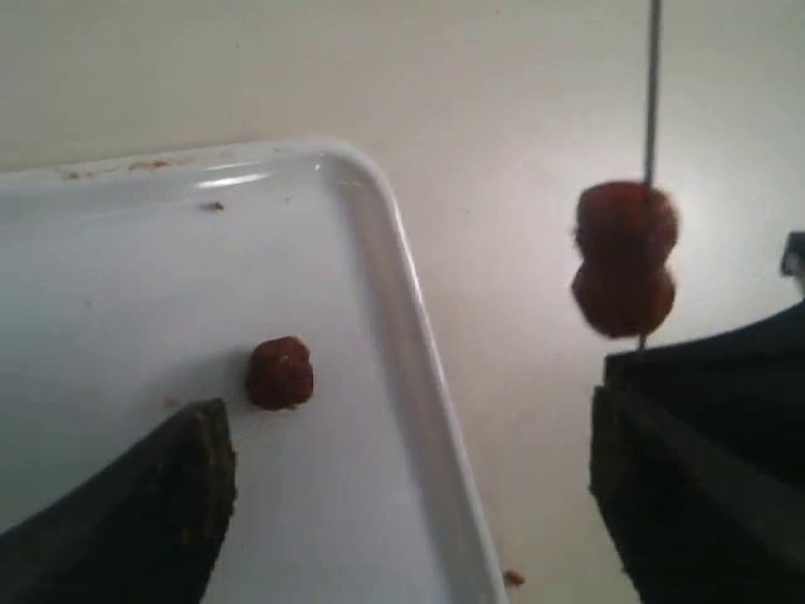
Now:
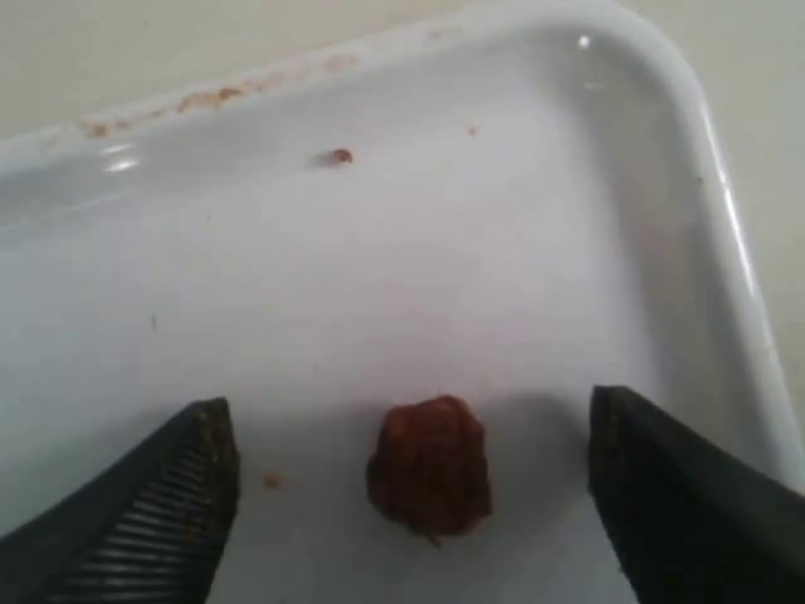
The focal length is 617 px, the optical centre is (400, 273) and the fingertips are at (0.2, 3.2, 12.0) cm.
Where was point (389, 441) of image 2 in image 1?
[264, 359]
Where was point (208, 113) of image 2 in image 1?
[146, 174]
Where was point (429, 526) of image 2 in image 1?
[290, 401]
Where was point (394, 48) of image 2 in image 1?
[254, 152]
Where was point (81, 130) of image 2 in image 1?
[59, 174]
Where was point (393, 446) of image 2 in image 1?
[268, 360]
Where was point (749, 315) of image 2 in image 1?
[415, 293]
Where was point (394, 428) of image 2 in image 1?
[266, 352]
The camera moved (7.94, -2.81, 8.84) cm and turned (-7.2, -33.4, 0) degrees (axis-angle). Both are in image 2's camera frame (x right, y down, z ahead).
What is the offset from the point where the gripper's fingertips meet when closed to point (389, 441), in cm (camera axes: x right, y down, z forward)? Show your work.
Same point in image 1: (264, 359)
Lens distortion: small
Corrected for the turn = (264, 359) rotated by (7.2, 33.4, 0) degrees = (637, 281)
Shift in x = 637 - 389 = 248 px
Pixels from centre = 637 - 400 = 237 px
Depth = (focal length * move right - pixels from centre * move ahead) / shift = (617 * 7.94 - 237 * 8.84) / 248 = (4898.98 - 2095.08) / 248 = 2803.9 / 248 = 11.3 cm
Right of the camera = (x - centre x) * depth / focal length = (389 - 400) * 11.3 / 617 = -0.2 cm
Down from the camera = (y - centre y) * depth / focal length = (441 - 273) * 11.3 / 617 = 3.1 cm
From the fingertips = (right, down, depth) - fingertips = (-0.2, 3.1, 11.3) - (0.2, 3.2, 12.0) = (-0.4, -0.1, -0.7) cm
If I closed now, would that point be between the fingertips? yes
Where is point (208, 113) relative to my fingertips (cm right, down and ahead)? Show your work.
Same point in image 1: (146, 174)
Lens distortion: small
Corrected for the turn = (146, 174) rotated by (7.2, 33.4, 0) degrees = (519, 99)
Shift in x = 519 - 208 = 311 px
Pixels from centre = 519 - 400 = 119 px
Depth = (focal length * move right - pixels from centre * move ahead) / shift = (617 * 7.94 - 119 * 8.84) / 311 = (4898.98 - 1051.96) / 311 = 3847.02 / 311 = 12.4 cm
Right of the camera = (x - centre x) * depth / focal length = (208 - 400) * 12.4 / 617 = -3.9 cm
Down from the camera = (y - centre y) * depth / focal length = (113 - 273) * 12.4 / 617 = -3.2 cm
From the fingertips = (right, down, depth) - fingertips = (-3.9, -3.2, 12.4) - (0.2, 3.2, 12.0) = (-4.1, -6.4, 0.4) cm
If I closed now, would that point be between the fingertips? no
